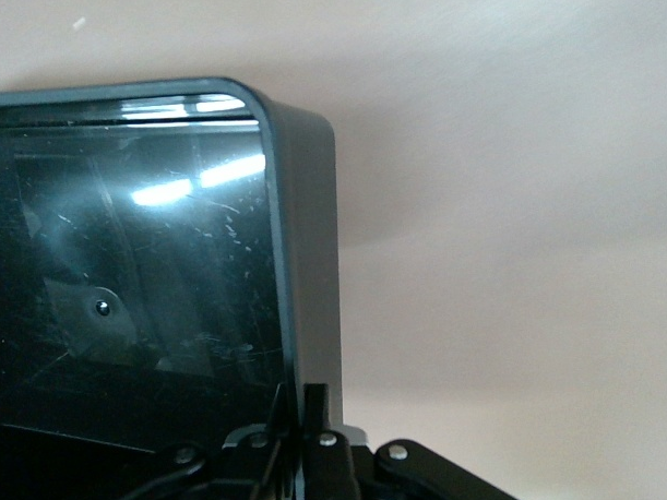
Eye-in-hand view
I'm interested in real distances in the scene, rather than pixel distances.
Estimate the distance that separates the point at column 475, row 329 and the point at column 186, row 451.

It's about 9.6 inches.

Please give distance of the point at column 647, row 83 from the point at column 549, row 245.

Around 4.1 inches.

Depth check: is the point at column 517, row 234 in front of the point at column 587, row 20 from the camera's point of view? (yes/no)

No

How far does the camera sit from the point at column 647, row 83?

Roughly 9.4 inches from the viewpoint.

